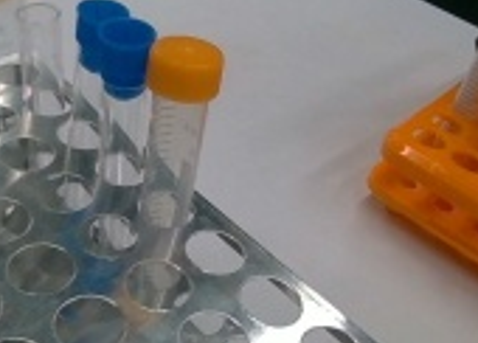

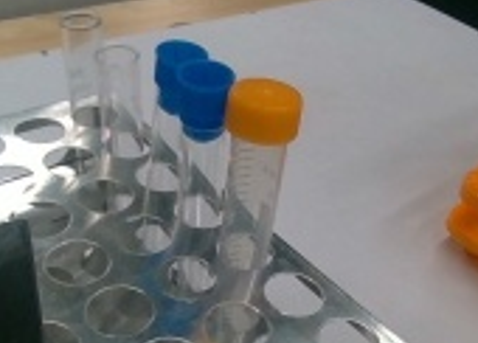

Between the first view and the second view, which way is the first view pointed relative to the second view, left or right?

right

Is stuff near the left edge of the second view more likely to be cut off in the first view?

yes

